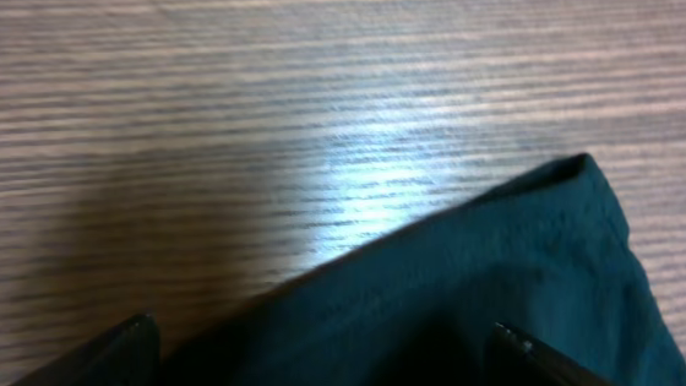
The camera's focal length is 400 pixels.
> You're looking through the wrist camera. How would you move to aim straight at the cloth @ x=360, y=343 (centimeters)? Return JSON. Use signs: + is right and up.
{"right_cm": 1.2, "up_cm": -2.1}
> Guess how far the cloth is from the lens. I need it in centimeters. Return JSON.
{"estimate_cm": 12.0}
